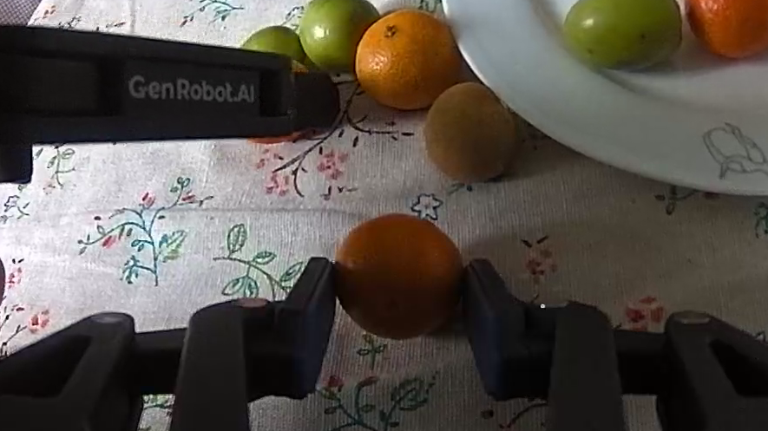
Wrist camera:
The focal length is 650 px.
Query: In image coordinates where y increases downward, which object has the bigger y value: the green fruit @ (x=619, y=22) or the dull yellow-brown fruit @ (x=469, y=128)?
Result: the dull yellow-brown fruit
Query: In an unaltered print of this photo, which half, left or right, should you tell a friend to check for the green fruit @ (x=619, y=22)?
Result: right
